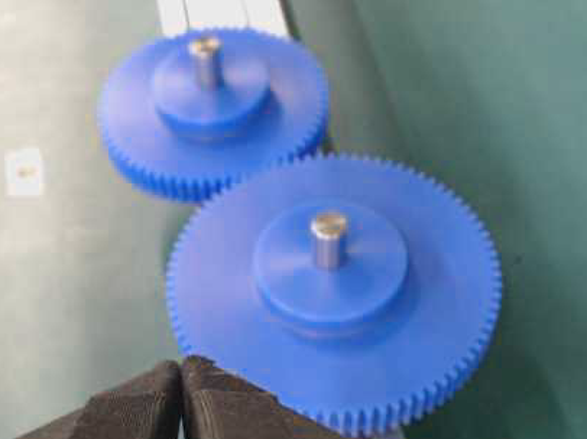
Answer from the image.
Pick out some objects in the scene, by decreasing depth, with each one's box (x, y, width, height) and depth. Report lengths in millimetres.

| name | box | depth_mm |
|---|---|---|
| white square tag | [4, 147, 39, 49] | 462 |
| blue plastic gear | [98, 29, 232, 173] | 386 |
| metal shaft | [188, 35, 35, 55] | 373 |
| blue plastic gear | [166, 156, 336, 280] | 323 |
| metal shaft | [309, 211, 39, 59] | 316 |

